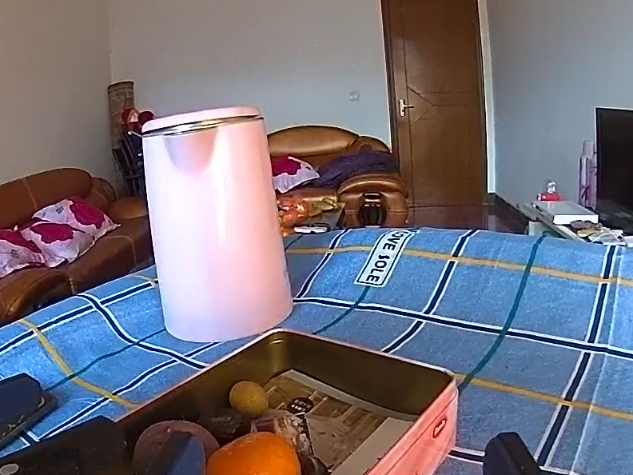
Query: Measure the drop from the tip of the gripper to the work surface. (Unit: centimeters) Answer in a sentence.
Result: The tips are 11.3 centimeters up.
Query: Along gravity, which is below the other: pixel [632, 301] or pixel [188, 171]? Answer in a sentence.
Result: It's pixel [632, 301].
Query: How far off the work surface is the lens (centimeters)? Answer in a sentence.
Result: The camera is at 19.7 centimeters.
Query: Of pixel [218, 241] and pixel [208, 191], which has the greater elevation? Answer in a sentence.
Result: It's pixel [208, 191].
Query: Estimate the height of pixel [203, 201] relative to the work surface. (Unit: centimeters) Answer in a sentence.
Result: It's 13.1 centimeters up.
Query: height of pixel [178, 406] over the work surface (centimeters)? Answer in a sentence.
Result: It's 3.2 centimeters up.
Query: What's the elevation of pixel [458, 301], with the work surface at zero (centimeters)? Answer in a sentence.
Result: Its height is 1.6 centimeters.
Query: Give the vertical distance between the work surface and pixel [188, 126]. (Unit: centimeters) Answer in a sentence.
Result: Its height is 19.9 centimeters.
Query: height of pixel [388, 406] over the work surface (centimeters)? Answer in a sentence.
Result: It's 0.0 centimeters up.
